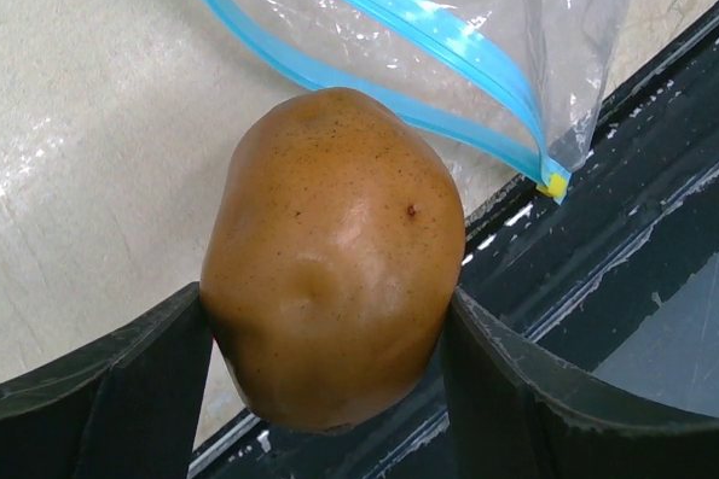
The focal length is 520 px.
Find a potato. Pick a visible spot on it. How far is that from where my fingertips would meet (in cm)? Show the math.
Where the fingertips would meet: at (327, 293), depth ≈ 14.8 cm
Potato: at (330, 270), depth ≈ 11.4 cm
Forward = object depth - fingertip depth = 11.4 - 14.8 = -3.4 cm
Right of the fingertips ≈ 0.2 cm
Down from the fingertips ≈ -1.1 cm
Straight-line distance = √(forward² + right² + down²) = √((-3.4)² + 0.2² + (-1.1)²) = 3.6 cm
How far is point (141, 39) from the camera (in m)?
0.20
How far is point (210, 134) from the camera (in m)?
0.21
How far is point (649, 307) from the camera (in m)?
0.31
